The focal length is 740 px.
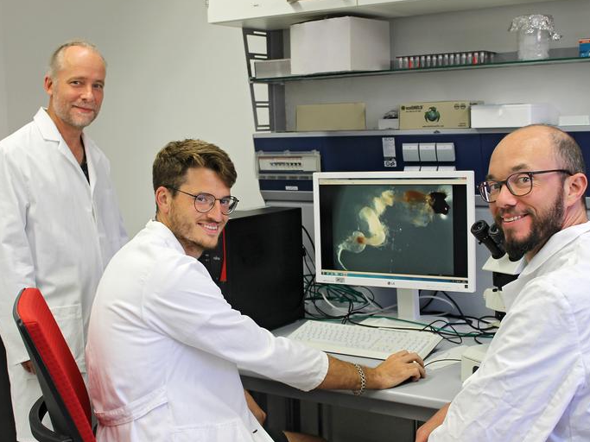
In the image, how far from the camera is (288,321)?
2.39 metres

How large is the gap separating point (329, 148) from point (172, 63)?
39.4 inches

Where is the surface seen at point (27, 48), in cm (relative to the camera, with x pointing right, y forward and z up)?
(-136, 376, 88)

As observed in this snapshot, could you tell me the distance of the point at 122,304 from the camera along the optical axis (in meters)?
1.55

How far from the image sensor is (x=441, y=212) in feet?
7.23

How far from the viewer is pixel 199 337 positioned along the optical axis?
5.12 feet

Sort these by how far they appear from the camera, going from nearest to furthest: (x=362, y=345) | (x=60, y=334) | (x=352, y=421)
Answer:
(x=60, y=334) → (x=362, y=345) → (x=352, y=421)

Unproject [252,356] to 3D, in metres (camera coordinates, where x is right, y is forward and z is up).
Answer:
(-0.09, 1.63, -0.30)

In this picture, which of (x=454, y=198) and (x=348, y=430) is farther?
(x=348, y=430)

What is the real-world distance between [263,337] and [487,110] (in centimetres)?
107

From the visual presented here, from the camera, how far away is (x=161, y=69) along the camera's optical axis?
3.30 metres

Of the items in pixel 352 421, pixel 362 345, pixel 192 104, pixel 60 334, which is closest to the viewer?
pixel 60 334

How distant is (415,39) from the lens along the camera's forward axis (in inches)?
99.4

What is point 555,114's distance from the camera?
229 centimetres

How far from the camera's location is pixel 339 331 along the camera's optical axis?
7.22 feet

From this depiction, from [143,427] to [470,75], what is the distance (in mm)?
1565

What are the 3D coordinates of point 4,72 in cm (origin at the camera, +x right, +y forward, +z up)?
(-152, 386, 78)

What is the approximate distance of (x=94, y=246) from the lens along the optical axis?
7.17ft

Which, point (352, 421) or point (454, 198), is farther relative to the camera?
point (352, 421)

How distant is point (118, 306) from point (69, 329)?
60cm

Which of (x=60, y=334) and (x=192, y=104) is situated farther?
(x=192, y=104)

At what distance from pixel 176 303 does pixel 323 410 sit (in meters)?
1.39

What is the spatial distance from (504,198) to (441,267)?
2.65 feet
